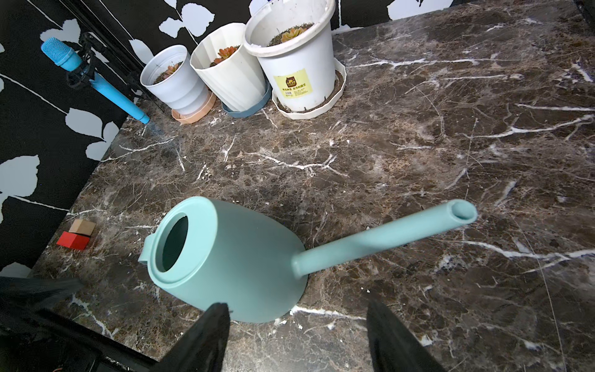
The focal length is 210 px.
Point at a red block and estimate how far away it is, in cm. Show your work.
Pixel: (71, 241)
Opposite edges: (60, 237), (86, 244)
Span in pixels = √((86 − 60)² + (244 − 237)²) = 27 px
Physical span ≈ 6.0 cm
Depth = focal length × physical span / span in pixels = 210 × 6.0 / 27 = 46.7 cm
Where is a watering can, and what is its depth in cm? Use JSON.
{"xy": [220, 253], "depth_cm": 17.7}
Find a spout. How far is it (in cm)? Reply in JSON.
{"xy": [455, 213], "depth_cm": 11.9}
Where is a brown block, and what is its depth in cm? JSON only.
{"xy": [83, 226], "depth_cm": 48.8}
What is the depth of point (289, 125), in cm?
44.9
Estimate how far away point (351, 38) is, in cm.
50.9
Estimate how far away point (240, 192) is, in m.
0.41
